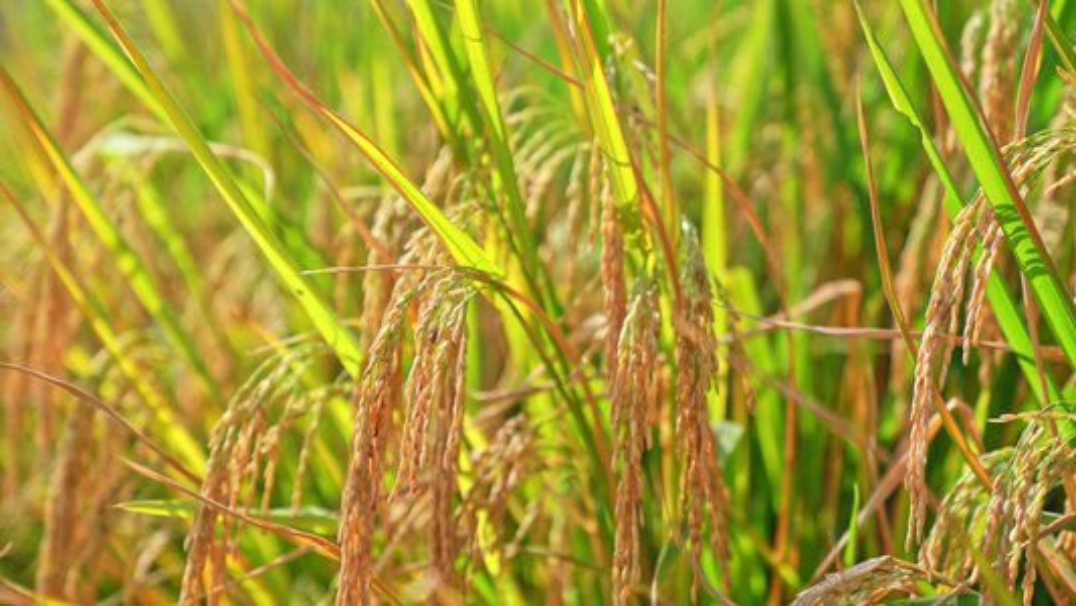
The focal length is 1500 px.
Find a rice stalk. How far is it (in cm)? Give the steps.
Location: (697, 417)
Opposite edges: (693, 235), (697, 594)
Apparent size = sqrt((697 - 693)^2 + (594 - 235)^2) = 359 px
True size: about 15.1 cm
Depth = focal length * true size / apparent size = 1500 * 15.1 / 359 = 63.1 cm
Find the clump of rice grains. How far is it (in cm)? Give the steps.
Location: (953, 295)
Opposite edges: (909, 546), (1038, 134)
Apparent size = sqrt((1038 - 909)^2 + (546 - 134)^2) = 432 px
True size: about 16.9 cm
Depth = focal length * true size / apparent size = 1500 * 16.9 / 432 = 58.7 cm
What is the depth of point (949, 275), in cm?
58.8
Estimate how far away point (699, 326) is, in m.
0.630
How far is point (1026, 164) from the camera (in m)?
0.594
